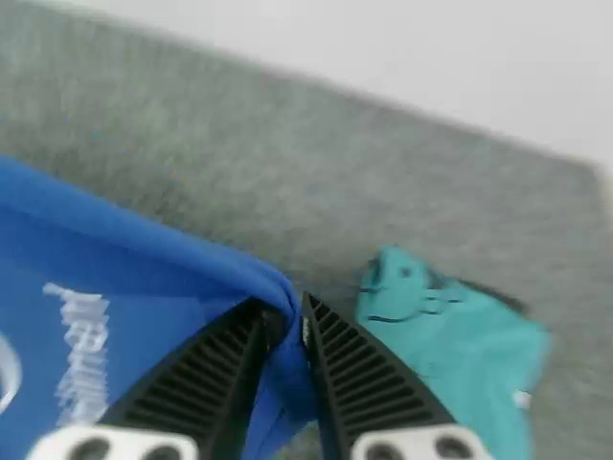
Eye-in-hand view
I'm trying to tell which is farther from the camera, the teal shirt located at (442, 340) or point (509, 277).
=> point (509, 277)
Does point (481, 206) appear closer to the camera than point (388, 313) in this picture? (Y/N)
=> N
what is distance of point (469, 151) to the camera
(Unit: millimeters) A rough figure will do. Just the number.
=> 511
distance from camera to point (361, 46)? (Unit: millimeters) A rough figure will do. Just the number.
=> 455
